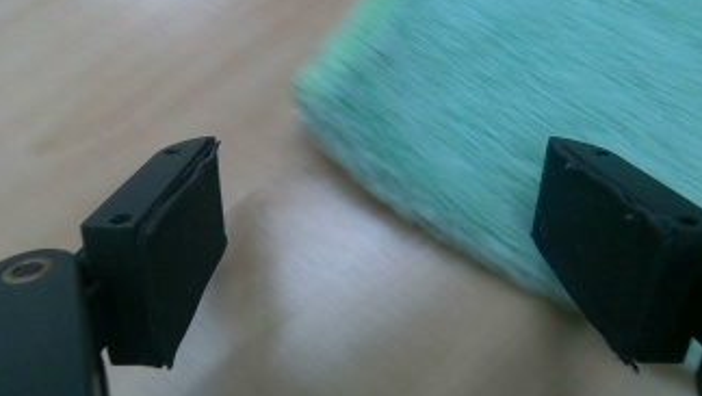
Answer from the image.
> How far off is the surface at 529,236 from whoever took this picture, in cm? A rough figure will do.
Close to 11 cm.
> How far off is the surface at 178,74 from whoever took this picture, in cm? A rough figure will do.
Close to 13 cm.
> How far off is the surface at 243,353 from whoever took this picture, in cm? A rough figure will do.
Close to 10 cm.
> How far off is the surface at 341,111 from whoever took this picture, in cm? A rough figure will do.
Close to 12 cm.
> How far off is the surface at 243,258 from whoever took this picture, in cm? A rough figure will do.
Close to 11 cm.
